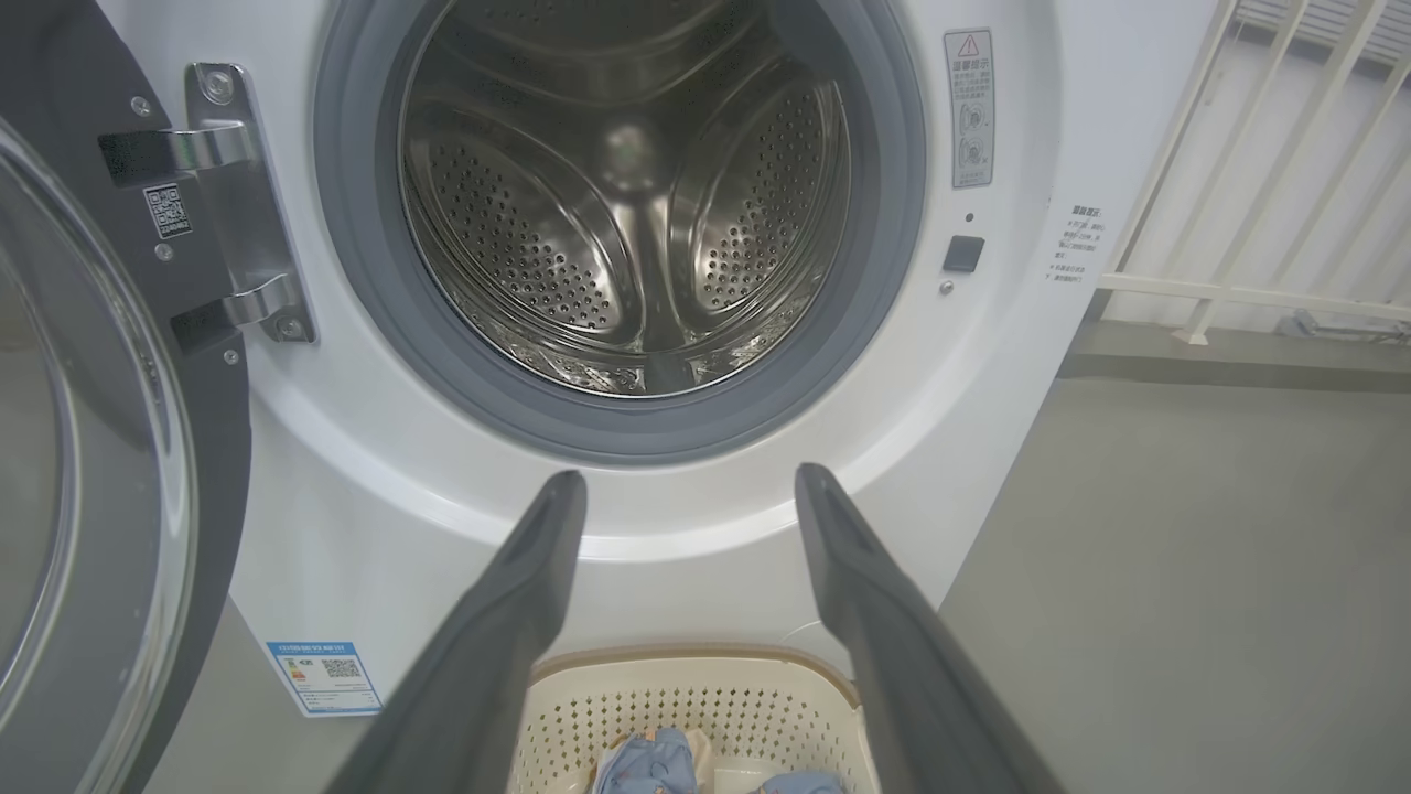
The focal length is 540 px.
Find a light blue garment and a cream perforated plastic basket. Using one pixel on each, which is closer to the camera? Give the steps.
Light blue garment: at (648, 768), depth ≈ 40.9 cm
Cream perforated plastic basket: at (772, 704), depth ≈ 48.9 cm
Depths: 40.9 < 48.9
Closer: light blue garment
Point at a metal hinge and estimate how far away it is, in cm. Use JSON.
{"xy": [213, 150], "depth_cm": 23.9}
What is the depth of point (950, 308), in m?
0.37
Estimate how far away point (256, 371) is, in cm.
30.9
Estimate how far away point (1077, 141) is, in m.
0.30
